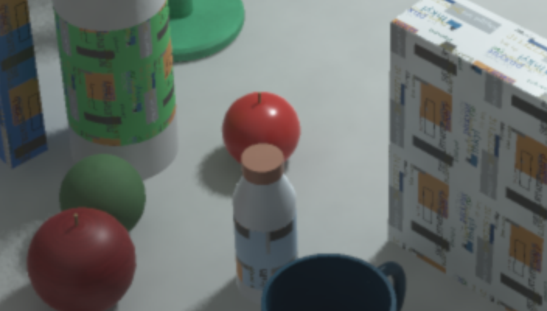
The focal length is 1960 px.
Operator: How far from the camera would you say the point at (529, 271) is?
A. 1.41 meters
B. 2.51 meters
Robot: A.
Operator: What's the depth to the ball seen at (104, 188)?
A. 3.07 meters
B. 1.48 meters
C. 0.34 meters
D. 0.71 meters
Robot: B.
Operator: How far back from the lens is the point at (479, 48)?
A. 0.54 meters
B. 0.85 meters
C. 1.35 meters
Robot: C.
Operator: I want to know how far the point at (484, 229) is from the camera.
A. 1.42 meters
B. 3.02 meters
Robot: A.
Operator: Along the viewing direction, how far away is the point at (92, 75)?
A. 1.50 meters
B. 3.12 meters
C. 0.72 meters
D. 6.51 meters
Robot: A.
